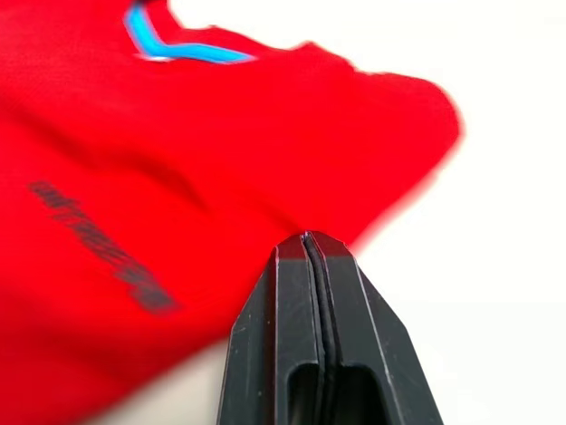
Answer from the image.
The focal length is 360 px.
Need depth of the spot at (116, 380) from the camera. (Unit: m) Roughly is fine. About 0.08 m
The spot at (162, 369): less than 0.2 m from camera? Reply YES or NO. YES
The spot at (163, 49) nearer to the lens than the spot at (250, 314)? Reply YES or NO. NO
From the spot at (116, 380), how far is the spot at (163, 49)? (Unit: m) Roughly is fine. About 0.13 m
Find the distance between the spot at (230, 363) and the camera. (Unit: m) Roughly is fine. About 0.06 m
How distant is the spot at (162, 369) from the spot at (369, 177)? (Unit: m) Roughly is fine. About 0.08 m
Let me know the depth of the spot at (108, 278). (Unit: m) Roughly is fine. About 0.09 m
